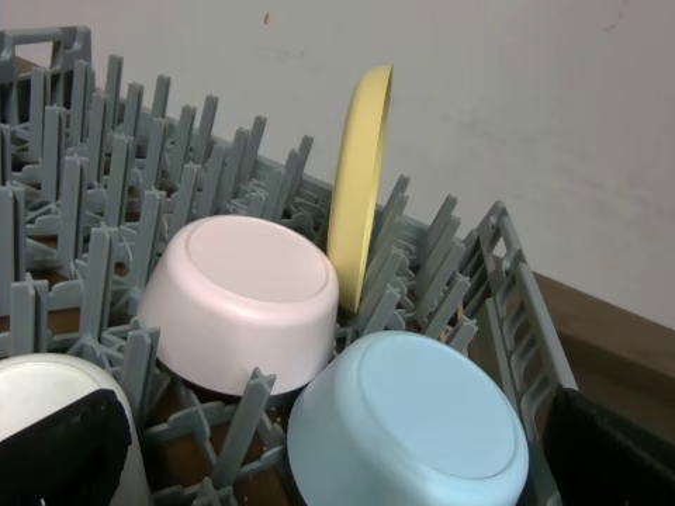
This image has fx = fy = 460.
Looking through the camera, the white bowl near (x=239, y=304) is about 22.1cm away.
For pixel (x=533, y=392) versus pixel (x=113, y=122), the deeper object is pixel (x=113, y=122).
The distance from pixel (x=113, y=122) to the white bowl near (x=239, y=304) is 35.1cm.
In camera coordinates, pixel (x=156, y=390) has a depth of 25.7cm.
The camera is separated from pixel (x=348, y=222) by 27.0cm.
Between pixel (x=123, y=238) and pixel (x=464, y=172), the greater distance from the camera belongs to pixel (x=464, y=172).
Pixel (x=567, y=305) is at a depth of 57.7cm.
